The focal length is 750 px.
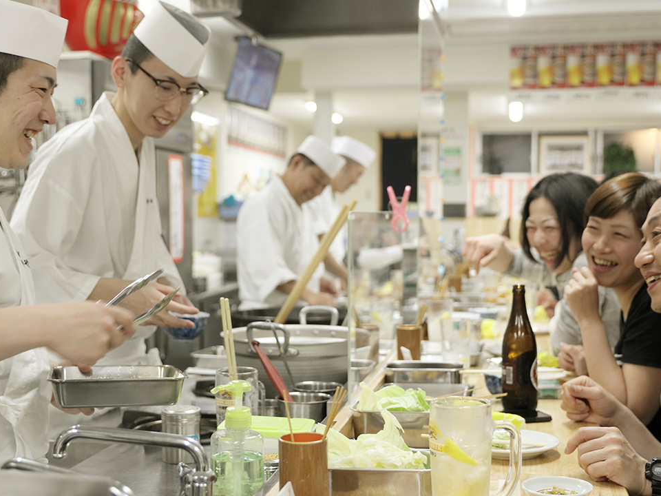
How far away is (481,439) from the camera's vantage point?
1.18 meters

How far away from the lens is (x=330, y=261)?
5410mm

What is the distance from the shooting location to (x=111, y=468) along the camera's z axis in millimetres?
1399

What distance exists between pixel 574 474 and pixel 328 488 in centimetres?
58

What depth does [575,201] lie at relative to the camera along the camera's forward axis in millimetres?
3007

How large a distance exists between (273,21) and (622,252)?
1774mm

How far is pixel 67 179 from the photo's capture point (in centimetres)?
213

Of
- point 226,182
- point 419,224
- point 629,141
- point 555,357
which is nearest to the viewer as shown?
point 555,357

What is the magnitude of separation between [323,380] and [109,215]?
0.88 m

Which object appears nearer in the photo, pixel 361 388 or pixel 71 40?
pixel 361 388

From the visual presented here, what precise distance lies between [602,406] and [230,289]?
5.34 metres

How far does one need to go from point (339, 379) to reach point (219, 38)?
21.1ft

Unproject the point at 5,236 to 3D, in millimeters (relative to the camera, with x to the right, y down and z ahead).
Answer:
(-629, -22, 1444)

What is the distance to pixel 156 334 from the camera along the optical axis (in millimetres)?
5069

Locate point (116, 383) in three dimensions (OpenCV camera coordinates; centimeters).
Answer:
(-37, 23, 129)

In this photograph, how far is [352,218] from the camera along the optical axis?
1886mm

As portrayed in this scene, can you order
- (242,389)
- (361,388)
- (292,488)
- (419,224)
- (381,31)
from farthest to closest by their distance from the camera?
(419,224) > (381,31) > (361,388) > (242,389) > (292,488)

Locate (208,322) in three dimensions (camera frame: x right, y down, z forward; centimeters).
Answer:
(-93, 57, 573)

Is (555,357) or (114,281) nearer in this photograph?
(114,281)

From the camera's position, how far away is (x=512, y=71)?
7.82 metres

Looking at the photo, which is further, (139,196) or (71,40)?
(71,40)

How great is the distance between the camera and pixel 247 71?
713cm

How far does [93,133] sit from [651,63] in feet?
22.1
